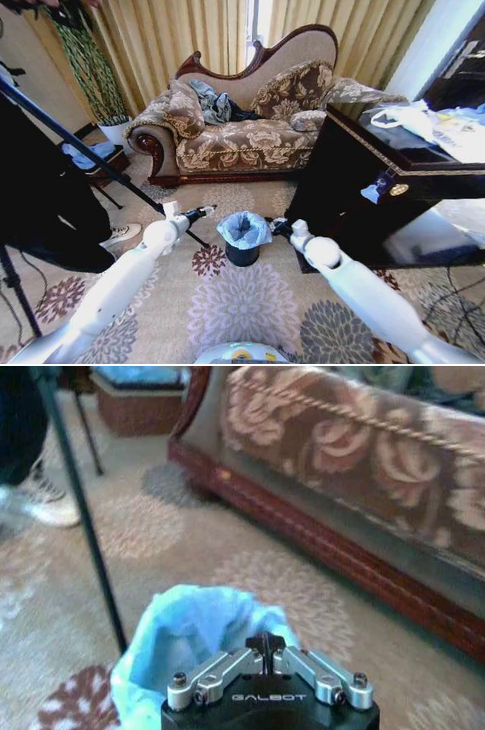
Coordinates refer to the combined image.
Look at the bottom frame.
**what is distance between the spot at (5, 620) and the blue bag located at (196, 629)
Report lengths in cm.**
53.3 centimetres

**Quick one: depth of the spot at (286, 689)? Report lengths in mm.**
131 millimetres

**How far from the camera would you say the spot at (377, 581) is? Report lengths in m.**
0.772 metres

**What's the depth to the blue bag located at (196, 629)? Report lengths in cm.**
37.1 centimetres

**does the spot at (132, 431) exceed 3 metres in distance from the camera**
No

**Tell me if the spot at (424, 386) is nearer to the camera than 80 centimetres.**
No

